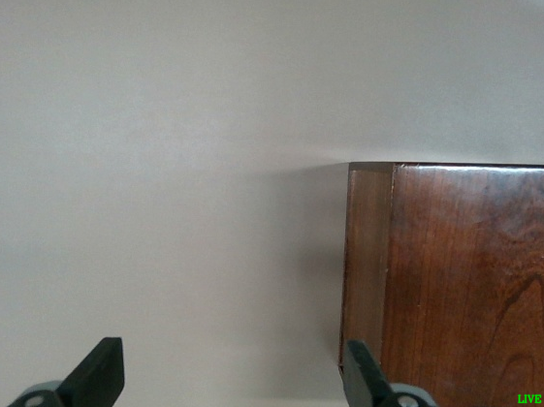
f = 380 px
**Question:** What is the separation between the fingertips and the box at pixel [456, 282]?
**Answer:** 32.2 centimetres

